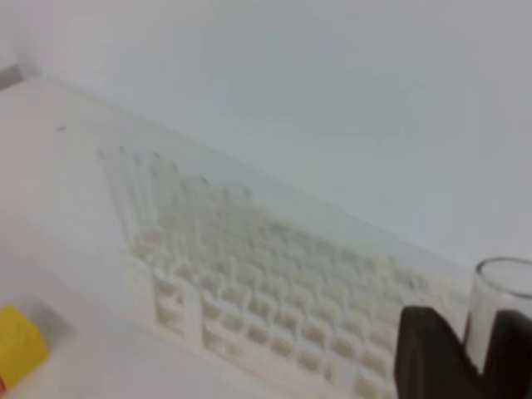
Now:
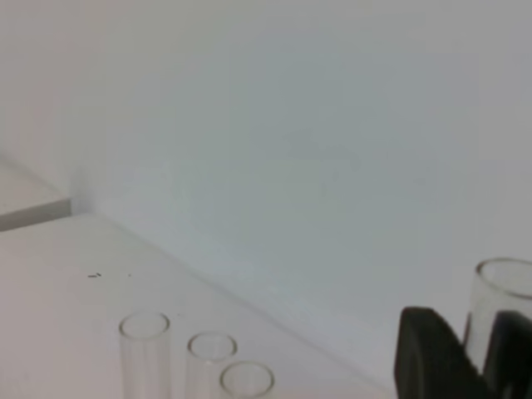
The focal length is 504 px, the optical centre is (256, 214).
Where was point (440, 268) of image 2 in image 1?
[305, 97]
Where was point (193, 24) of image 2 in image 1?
out of view
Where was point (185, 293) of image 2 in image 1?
[138, 134]
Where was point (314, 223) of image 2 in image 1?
[223, 72]
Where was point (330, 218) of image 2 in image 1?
[233, 68]
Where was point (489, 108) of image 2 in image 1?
out of view
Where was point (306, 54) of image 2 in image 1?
out of view
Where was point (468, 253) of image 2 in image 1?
[320, 86]
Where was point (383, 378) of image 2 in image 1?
[280, 175]
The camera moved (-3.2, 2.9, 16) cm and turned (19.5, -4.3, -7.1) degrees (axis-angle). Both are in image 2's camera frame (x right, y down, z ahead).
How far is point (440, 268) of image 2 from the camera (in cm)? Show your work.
In image 1: (305, 97)
Lens distortion: small
Without the rotation = (305, 97) rotated by (-19.5, 4.3, 7.1) degrees = (346, 279)
Shift in x = 346 - 440 = -94 px
Pixels from centre = 346 - 256 = 90 px
Depth = (focal length * move right - pixels from centre * move ahead) / shift = (504 * (-3.2) - 90 * 16) / (-94) = (-1612.8 - 1440) / (-94) = -3052.8 / (-94) = 32.5 cm
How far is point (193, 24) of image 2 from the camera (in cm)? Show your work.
In image 1: out of view, so can't triangulate
Estimated depth ~ 43.7 cm
